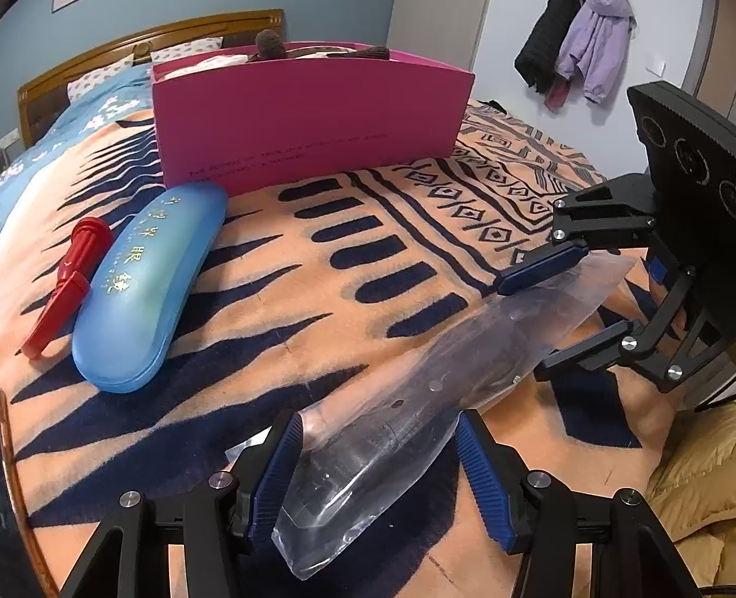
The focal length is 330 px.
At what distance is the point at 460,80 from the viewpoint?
10.43 inches

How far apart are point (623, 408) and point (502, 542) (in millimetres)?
147

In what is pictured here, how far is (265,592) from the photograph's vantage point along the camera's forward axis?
7.5 centimetres

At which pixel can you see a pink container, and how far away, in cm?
[314,117], 22.4 cm

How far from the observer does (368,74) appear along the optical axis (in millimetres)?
218

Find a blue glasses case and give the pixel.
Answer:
[149,288]

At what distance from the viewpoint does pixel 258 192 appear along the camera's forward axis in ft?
0.79

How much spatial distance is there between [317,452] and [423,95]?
29.5 cm

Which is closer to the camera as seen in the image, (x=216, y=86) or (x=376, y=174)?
(x=216, y=86)

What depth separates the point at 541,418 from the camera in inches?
5.38

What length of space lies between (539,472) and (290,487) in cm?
8.4

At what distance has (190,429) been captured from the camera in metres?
0.12

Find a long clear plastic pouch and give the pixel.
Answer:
(432,384)

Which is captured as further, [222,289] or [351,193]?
[351,193]

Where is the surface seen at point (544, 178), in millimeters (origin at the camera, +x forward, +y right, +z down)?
(365, 227, -163)

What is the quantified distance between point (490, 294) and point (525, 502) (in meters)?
0.14

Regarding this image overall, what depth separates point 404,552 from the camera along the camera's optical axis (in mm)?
92

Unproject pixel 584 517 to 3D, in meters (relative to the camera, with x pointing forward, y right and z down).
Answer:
(0.056, 0.055, 0.054)

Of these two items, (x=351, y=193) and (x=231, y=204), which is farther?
(x=351, y=193)

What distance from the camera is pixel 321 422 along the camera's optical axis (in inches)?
4.91
